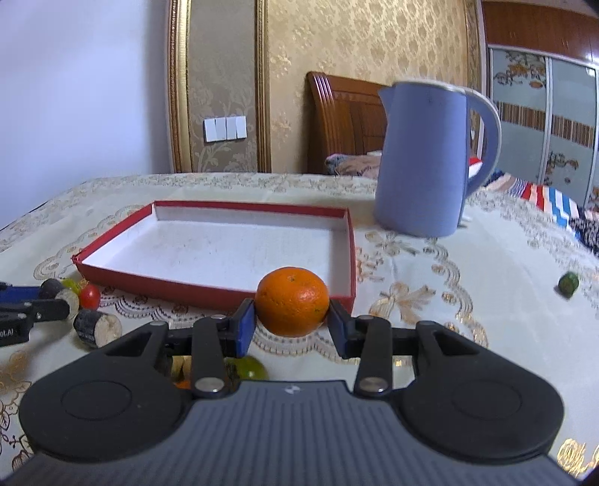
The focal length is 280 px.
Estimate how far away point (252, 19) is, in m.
0.887
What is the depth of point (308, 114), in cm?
126.3
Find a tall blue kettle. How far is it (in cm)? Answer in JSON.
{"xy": [425, 186], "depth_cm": 36.7}
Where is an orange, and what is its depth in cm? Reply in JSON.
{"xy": [292, 297], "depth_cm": 12.8}
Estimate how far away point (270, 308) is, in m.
0.129
